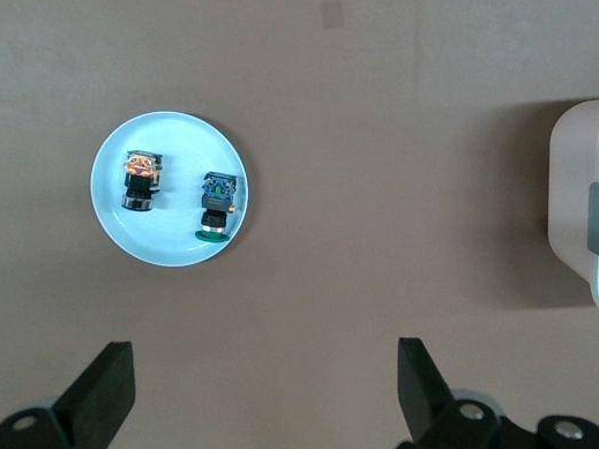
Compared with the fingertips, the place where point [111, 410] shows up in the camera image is lower.
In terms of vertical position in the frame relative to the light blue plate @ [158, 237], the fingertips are further down.
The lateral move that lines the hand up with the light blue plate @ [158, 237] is 6 inches to the left.
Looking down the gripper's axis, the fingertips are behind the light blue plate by 15 inches.
